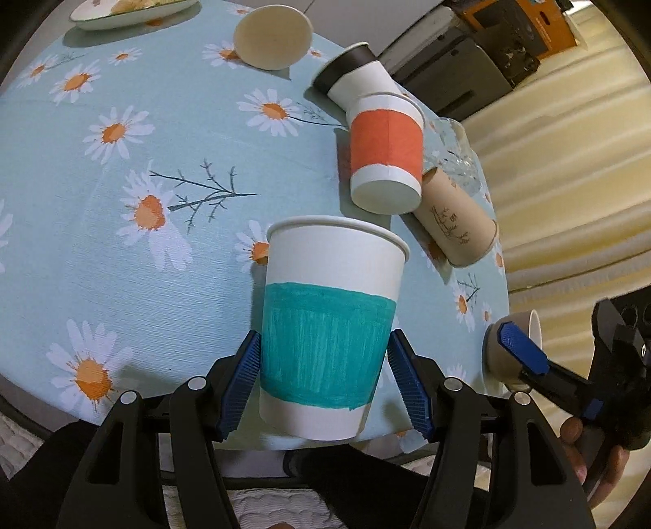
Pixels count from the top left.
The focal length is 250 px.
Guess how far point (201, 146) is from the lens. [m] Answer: 0.140 m
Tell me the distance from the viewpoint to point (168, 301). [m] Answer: 0.114 m
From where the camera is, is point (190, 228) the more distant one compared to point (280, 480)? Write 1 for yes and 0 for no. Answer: 0
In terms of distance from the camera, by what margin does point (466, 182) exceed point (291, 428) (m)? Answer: 0.131 m
